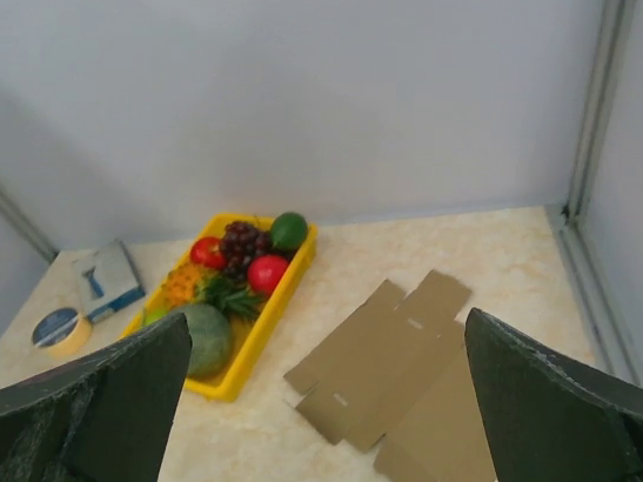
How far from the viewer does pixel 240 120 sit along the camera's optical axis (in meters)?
0.847

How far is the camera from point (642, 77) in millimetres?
598

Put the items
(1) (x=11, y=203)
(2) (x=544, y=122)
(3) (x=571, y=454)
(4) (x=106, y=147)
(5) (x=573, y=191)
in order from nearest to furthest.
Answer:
(3) (x=571, y=454) < (2) (x=544, y=122) < (5) (x=573, y=191) < (4) (x=106, y=147) < (1) (x=11, y=203)

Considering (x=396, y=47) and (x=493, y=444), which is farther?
(x=396, y=47)

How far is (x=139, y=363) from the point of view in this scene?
10.8 cm

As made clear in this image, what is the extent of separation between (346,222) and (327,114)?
0.244 meters

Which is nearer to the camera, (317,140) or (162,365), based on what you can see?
(162,365)

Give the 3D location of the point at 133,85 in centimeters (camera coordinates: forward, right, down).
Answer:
(82.3, -32.8, -27.2)

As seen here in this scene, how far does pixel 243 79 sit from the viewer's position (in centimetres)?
79.0

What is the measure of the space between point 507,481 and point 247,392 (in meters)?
0.672

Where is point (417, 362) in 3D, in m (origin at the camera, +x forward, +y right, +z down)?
(0.702, 0.149, 0.188)

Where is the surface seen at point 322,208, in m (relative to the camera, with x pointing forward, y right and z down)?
(0.968, 0.003, -0.067)

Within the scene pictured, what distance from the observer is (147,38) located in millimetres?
761

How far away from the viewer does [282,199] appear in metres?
0.963

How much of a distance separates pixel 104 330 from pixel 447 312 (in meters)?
0.656

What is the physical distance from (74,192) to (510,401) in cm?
108.9

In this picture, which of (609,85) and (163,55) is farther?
(163,55)

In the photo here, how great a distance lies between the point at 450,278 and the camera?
2.637ft

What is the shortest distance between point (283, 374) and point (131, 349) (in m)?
0.666

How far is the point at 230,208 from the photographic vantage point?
3.272ft

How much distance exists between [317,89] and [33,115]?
55.0cm

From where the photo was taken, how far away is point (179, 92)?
0.822 meters

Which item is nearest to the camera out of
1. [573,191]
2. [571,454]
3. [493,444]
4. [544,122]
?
[571,454]
